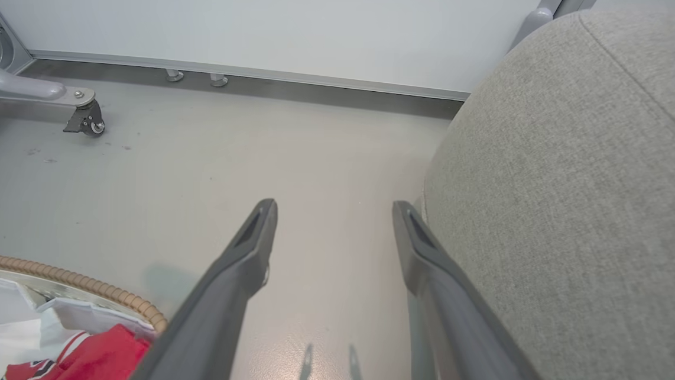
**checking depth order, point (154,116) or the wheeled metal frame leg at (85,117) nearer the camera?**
The wheeled metal frame leg at (85,117)

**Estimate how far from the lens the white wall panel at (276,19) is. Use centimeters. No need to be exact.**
47 cm

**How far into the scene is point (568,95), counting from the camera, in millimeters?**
173 mm

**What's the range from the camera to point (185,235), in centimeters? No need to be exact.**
42 cm

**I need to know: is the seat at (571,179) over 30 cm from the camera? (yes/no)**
No

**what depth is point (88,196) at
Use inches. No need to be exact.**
18 in

